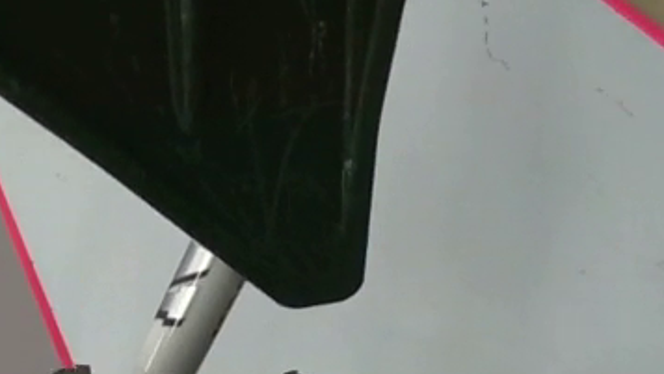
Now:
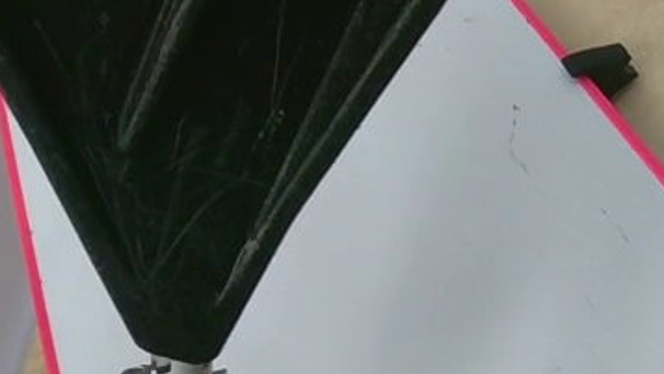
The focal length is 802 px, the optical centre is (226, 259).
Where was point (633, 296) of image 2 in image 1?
[649, 173]
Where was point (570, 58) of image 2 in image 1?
out of view
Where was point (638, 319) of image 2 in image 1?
[660, 196]
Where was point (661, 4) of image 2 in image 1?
out of view
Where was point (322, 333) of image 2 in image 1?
hidden
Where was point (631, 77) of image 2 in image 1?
out of view
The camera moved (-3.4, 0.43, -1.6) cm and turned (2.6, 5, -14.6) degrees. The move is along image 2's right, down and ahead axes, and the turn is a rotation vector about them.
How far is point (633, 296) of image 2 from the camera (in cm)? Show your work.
In image 1: (649, 173)
Lens distortion: small
Without the rotation = (649, 173) rotated by (-2.6, -5, 14.6) degrees = (567, 308)
Parallax in x = 567 - 633 = -66 px
Pixels from centre = 567 - 226 = 341 px
Depth = (focal length * move right - pixels from centre * move ahead) / parallax = (802 * (-3.4) - 341 * (-1.6)) / (-66) = (-2726.8 - (-545.6)) / (-66) = -2181.2 / (-66) = 33.0 cm
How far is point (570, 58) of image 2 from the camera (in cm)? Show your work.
In image 1: out of view, so can't triangulate
Estimated depth ≈ 40.1 cm
